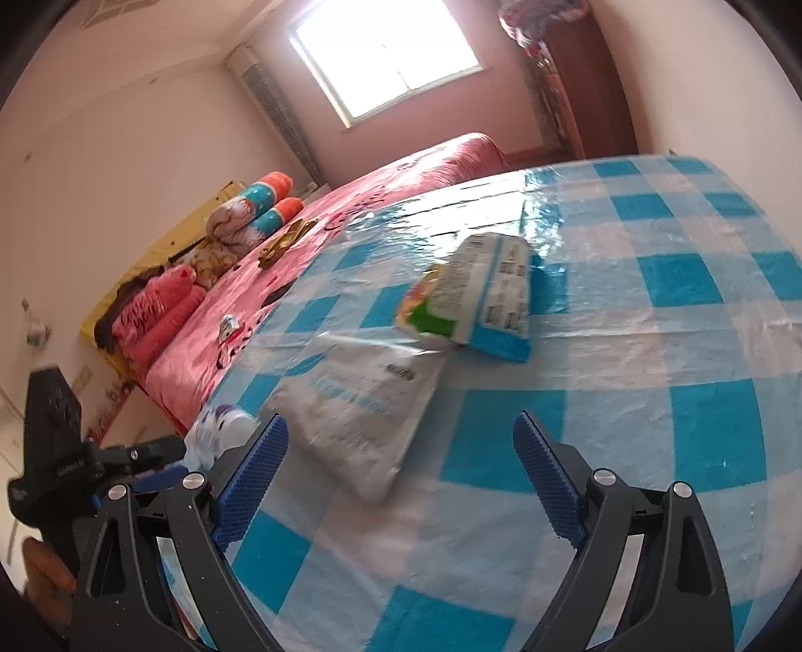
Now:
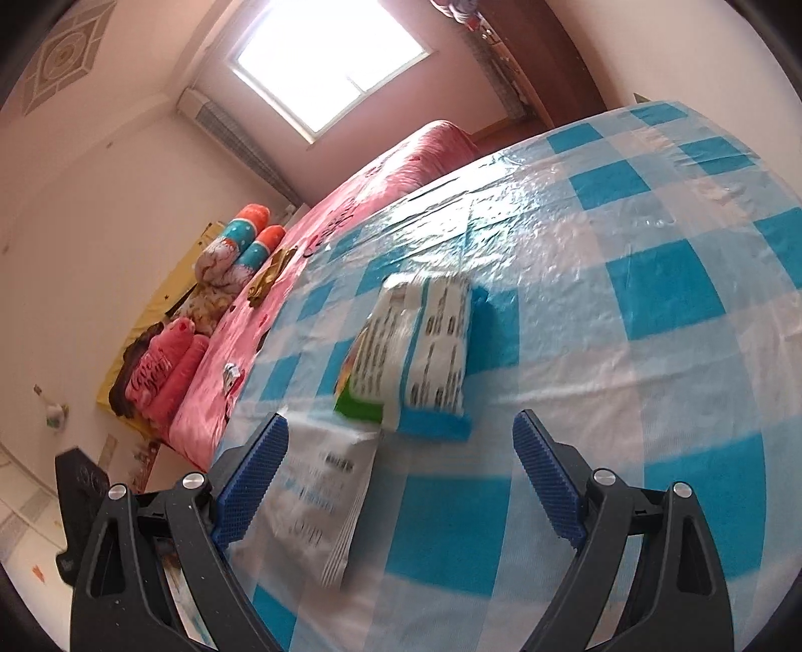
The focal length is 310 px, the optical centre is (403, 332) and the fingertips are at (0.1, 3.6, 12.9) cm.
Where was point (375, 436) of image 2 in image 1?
[442, 350]
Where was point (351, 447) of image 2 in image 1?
[415, 359]
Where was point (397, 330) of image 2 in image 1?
[476, 265]
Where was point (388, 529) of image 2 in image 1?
[443, 440]
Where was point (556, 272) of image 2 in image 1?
[597, 257]
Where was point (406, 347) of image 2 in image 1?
[484, 278]
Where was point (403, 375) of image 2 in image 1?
[480, 298]
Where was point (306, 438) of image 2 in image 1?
[358, 353]
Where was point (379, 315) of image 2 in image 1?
[459, 253]
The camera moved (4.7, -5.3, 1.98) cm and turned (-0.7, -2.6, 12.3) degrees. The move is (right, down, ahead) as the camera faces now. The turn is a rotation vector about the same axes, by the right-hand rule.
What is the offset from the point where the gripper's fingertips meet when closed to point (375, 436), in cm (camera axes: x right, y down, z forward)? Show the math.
Same point in image 1: (442, 350)
Lens distortion: small
With the camera's turn undone = (442, 350) rotated by (0.7, 2.6, -12.3) degrees = (459, 336)
Disparity in y = 336 - 436 = -100 px
Pixels from centre = 336 - 332 = 4 px
Depth = (focal length * move down - pixels from centre * move ahead) / disparity = (310 * (-5.3) - 4 * 1.98) / (-100) = (-1643 - 7.92) / (-100) = -1650.92 / (-100) = 16.5 cm
Right of the camera ~ -1.6 cm
Down from the camera ~ 5.8 cm
Offset = (right, down, depth) - fingertips = (-1.6, 5.8, 16.5) - (0.1, 3.6, 12.9) = (-1.7, 2.2, 3.6) cm
Between the fingers? no
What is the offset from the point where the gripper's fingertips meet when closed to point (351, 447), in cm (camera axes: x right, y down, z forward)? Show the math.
Same point in image 1: (415, 359)
Lens distortion: too large to triangulate
Estimated depth ~ 16.2 cm
Right of the camera ~ -2.9 cm
Down from the camera ~ 6.4 cm
Offset = (right, down, depth) - fingertips = (-2.9, 6.4, 16.2) - (0.1, 3.6, 12.9) = (-3.0, 2.8, 3.3) cm
Between the fingers? no
